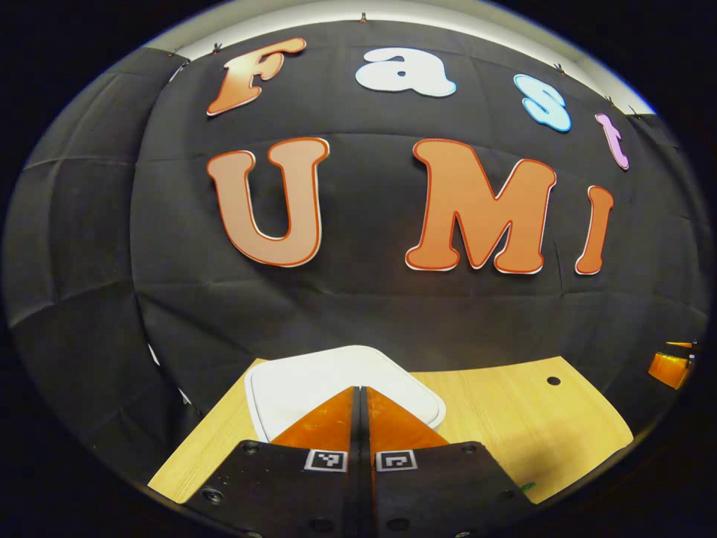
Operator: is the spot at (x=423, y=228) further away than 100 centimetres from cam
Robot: no
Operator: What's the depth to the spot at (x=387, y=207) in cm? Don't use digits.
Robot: forty-seven centimetres
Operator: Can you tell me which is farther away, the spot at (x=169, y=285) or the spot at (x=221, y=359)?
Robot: the spot at (x=221, y=359)
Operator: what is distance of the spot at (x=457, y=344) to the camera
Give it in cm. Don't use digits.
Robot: fifty-seven centimetres
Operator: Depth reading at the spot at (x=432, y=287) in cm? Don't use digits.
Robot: fifty-two centimetres
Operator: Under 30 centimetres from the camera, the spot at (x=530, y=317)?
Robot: no
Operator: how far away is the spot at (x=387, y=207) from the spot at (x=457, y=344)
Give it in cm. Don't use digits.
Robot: forty-three centimetres
